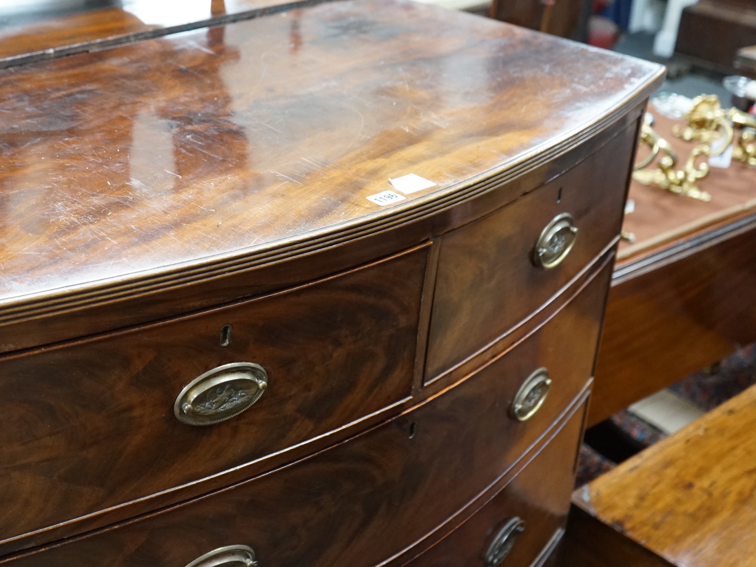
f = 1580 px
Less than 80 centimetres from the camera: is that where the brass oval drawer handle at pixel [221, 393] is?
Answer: No
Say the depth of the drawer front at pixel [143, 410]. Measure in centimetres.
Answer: 132.2 centimetres
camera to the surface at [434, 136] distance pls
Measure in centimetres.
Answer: 149.1 centimetres
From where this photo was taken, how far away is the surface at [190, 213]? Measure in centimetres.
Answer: 134.8 centimetres
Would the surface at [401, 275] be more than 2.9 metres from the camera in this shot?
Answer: No
